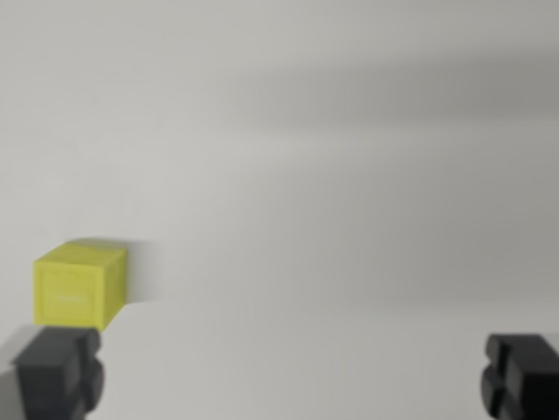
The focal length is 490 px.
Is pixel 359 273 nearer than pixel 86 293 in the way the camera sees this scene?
No

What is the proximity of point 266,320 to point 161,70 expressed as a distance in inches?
9.27

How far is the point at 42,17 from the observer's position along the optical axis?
402 millimetres

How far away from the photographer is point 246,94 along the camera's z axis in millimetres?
410

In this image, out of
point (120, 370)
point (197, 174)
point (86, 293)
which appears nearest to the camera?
point (86, 293)

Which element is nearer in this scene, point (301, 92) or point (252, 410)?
point (301, 92)

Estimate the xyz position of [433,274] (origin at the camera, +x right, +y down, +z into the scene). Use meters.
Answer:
(0.140, 0.058, 0.437)

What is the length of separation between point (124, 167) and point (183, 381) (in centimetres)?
20.5

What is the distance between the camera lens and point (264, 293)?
442 mm

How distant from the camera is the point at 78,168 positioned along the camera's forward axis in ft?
1.387

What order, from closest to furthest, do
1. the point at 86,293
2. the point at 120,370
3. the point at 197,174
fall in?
the point at 86,293
the point at 197,174
the point at 120,370

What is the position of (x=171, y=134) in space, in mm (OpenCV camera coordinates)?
(-91, -64, 417)

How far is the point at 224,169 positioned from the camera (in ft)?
1.384

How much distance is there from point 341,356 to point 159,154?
0.246 meters

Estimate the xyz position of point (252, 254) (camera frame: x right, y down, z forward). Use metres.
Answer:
(-0.024, 0.040, 0.436)

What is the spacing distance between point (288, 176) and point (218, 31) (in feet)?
0.430

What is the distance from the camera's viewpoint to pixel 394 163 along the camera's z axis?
41.9cm

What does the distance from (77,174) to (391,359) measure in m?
0.326

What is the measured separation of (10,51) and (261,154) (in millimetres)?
218

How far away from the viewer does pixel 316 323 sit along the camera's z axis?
1.467 ft

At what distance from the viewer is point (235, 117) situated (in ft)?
1.357

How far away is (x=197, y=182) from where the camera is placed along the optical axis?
424 millimetres

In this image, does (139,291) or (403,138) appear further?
(139,291)
